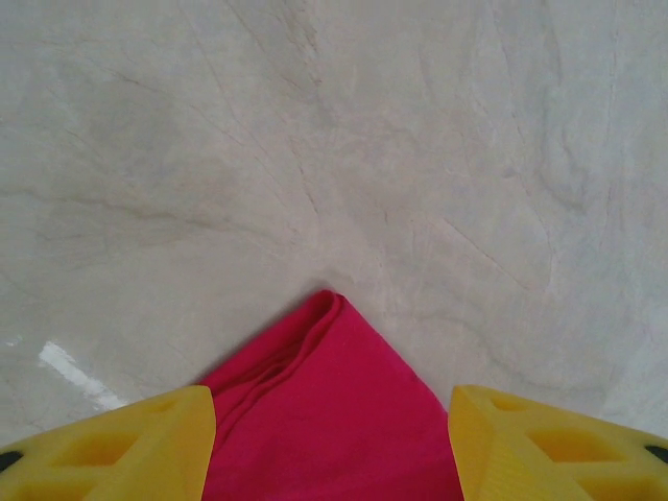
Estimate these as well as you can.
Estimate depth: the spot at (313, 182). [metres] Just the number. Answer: 0.196
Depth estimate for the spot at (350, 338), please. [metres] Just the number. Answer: 0.224
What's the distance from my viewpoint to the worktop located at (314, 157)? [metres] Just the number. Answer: 0.193
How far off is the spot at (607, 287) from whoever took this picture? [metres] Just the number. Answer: 0.329
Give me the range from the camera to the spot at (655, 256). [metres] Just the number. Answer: 0.345
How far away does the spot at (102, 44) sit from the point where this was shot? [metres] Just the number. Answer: 0.147
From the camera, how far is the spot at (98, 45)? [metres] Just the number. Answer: 0.146
